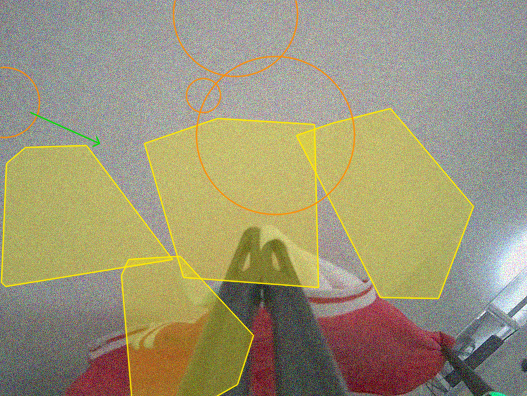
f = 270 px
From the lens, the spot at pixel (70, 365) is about 0.34 m away.
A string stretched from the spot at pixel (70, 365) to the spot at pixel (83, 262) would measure 0.16 m.
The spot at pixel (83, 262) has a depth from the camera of 0.29 m.
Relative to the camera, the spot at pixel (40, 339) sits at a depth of 0.31 m.
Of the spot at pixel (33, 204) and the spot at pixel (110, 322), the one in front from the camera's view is the spot at pixel (33, 204).
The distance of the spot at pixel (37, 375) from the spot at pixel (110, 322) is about 0.12 m.
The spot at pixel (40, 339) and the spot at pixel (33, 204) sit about 0.18 m from each other.
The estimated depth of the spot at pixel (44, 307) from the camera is 0.30 m.
